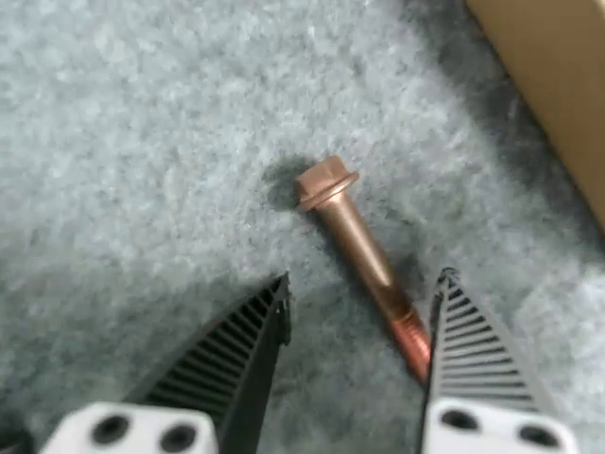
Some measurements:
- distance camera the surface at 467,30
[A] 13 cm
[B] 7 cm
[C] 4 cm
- [A]
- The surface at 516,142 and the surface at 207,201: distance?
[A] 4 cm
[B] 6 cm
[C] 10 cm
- [C]
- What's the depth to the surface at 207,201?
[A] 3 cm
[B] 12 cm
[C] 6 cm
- [B]
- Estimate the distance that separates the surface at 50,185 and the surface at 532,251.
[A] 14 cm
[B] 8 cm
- [A]
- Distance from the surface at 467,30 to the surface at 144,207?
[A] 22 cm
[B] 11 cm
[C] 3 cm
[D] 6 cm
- [B]
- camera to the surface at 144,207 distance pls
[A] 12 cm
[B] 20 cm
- [A]
